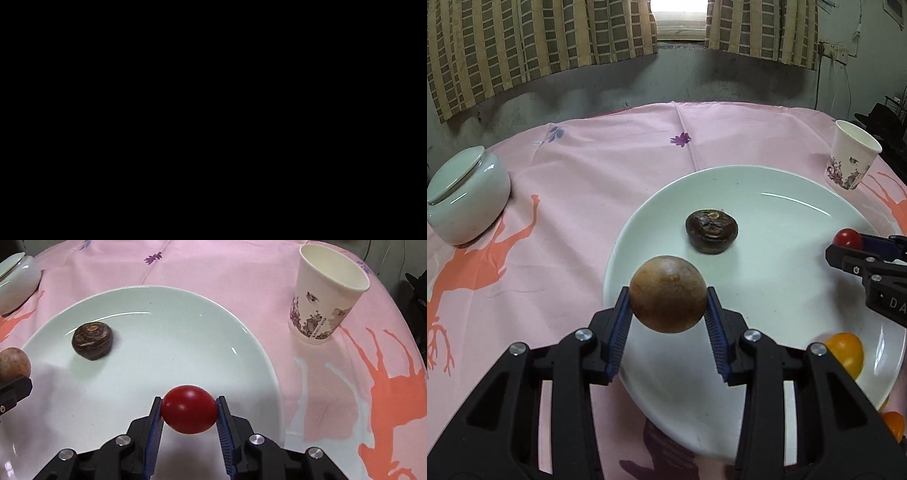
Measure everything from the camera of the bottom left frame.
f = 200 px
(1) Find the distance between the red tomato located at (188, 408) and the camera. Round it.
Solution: Roughly 10 cm from the viewpoint.
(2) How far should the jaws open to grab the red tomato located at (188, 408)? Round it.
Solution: About 3 cm, judging by the image.
